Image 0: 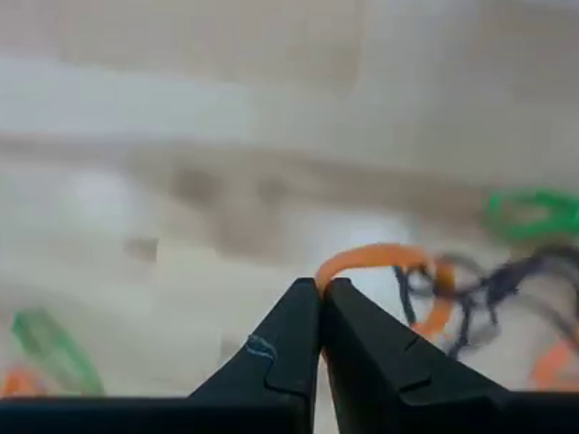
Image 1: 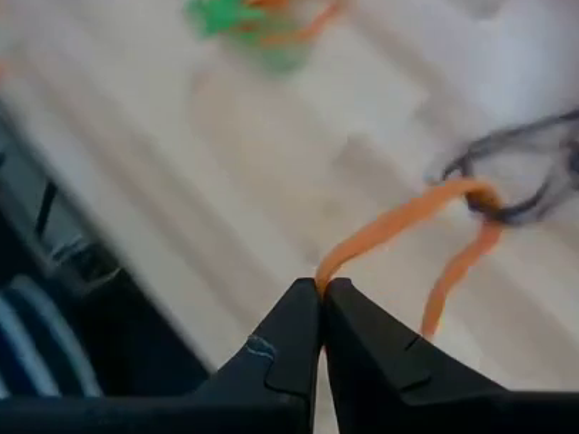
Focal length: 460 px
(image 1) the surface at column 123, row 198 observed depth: 45.9 cm
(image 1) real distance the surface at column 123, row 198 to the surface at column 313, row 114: 24.3 cm
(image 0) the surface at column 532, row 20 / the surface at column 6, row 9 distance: 26.5 cm
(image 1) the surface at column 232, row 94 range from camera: 34.0 cm
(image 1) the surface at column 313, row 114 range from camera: 30.5 cm
